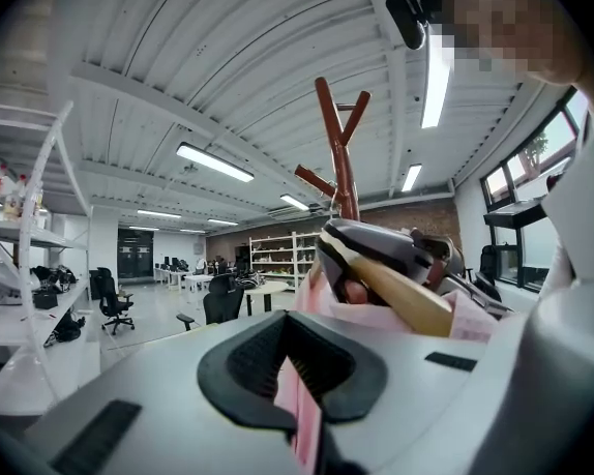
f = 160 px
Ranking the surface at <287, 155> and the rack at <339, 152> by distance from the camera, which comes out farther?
surface at <287, 155>
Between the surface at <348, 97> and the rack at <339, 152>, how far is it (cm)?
187.8
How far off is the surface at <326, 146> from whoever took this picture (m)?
2.315
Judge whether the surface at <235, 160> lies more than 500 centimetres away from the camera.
no
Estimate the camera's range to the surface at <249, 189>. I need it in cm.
376.2
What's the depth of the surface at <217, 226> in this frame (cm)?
500.2
